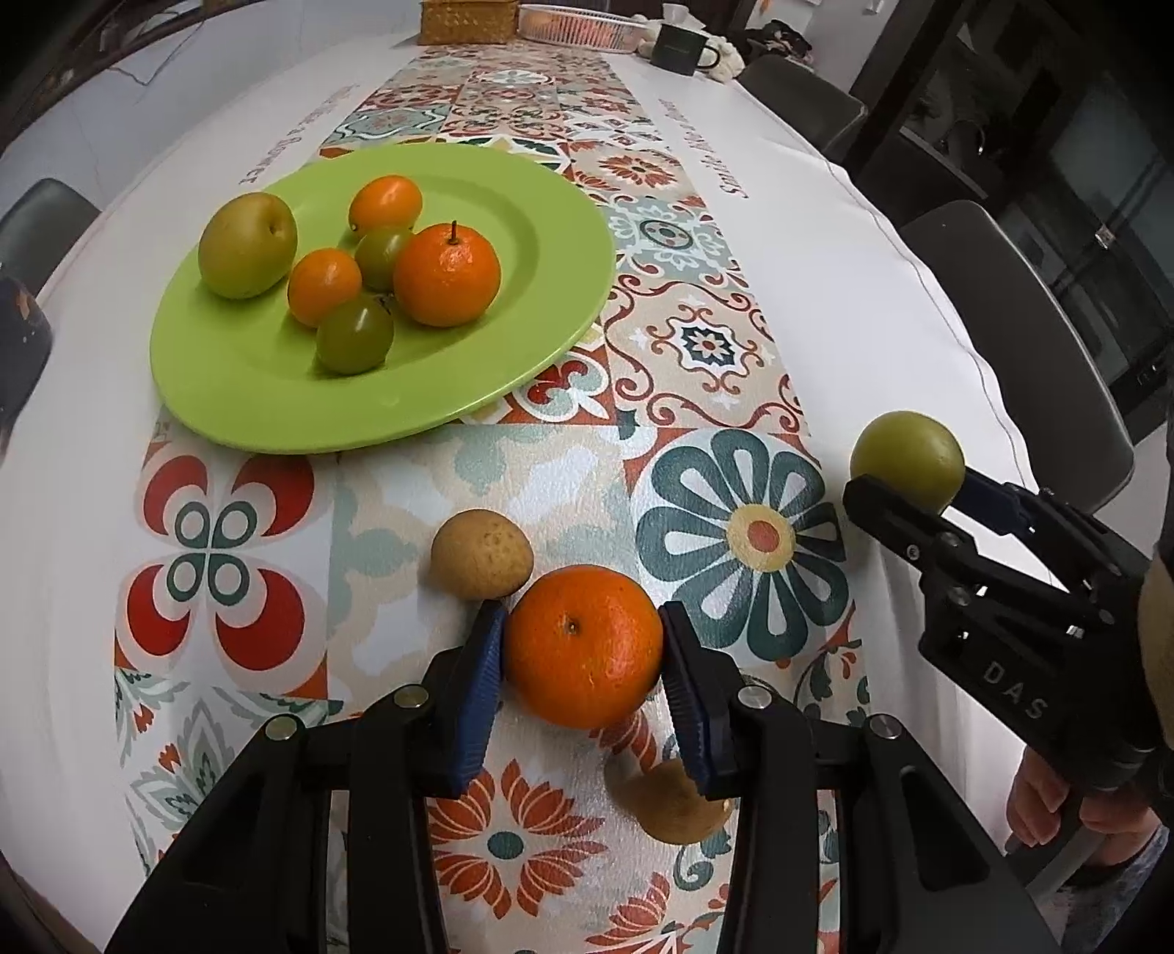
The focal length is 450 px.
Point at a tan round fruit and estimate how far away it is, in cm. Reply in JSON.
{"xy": [483, 558], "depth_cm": 11.3}
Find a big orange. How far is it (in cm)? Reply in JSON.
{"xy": [580, 647], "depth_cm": 9.4}
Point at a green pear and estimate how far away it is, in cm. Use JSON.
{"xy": [246, 253], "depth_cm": 12.4}
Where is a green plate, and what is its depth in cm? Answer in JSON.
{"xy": [234, 369], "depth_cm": 13.0}
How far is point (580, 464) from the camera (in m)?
0.15
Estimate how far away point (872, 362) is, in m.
0.22
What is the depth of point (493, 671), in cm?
9.6
